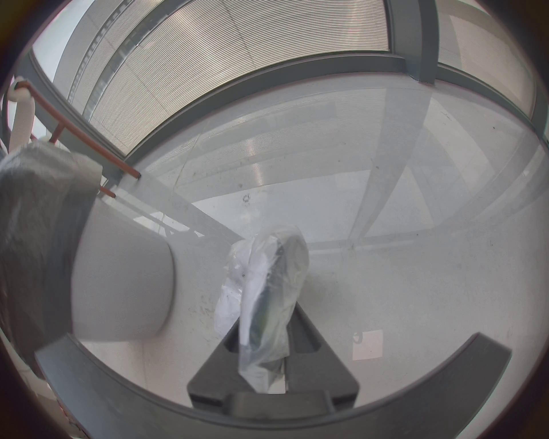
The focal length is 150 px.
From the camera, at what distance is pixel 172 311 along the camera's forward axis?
0.549 feet

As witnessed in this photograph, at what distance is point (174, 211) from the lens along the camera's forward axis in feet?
0.83
